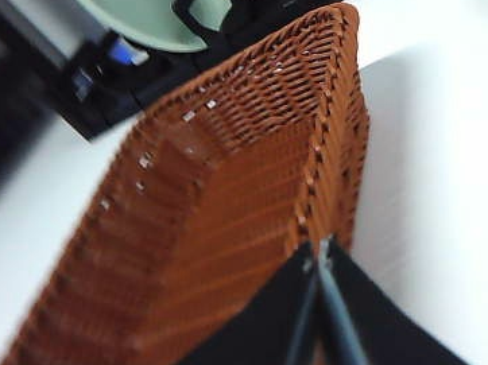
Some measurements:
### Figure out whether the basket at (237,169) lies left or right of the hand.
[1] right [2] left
2

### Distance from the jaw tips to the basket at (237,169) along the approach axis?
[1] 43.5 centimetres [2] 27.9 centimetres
2

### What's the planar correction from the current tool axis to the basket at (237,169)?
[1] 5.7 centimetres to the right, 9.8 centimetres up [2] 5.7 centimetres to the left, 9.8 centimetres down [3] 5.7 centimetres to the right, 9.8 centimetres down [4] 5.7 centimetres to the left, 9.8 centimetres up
2

